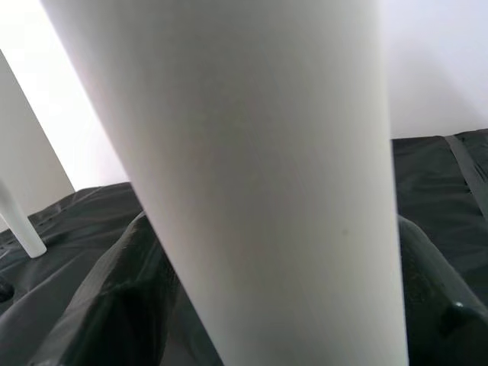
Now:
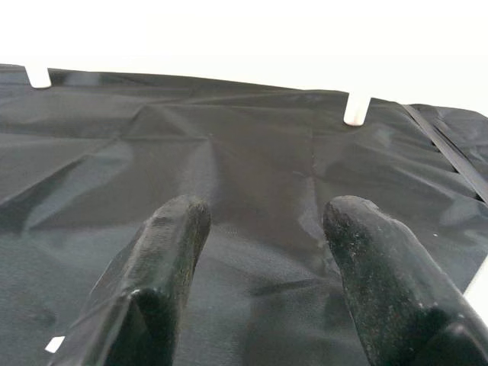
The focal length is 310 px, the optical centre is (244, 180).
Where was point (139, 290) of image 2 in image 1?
on the gripper
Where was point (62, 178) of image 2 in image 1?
hidden
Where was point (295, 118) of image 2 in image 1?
hidden
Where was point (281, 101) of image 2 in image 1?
hidden
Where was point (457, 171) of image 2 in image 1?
out of view
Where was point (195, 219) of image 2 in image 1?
on the gripper
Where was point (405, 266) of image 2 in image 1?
on the gripper
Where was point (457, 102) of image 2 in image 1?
out of view
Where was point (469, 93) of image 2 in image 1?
out of view
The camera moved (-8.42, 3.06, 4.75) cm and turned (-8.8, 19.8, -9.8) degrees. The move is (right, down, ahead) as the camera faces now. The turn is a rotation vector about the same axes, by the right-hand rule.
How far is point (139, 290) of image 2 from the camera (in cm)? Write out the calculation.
In image 1: it moves with the camera, so can't triangulate
Estimated depth ~ 5.6 cm
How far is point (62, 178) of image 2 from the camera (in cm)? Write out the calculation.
In image 1: hidden, so can't triangulate
Estimated depth ~ 24.3 cm
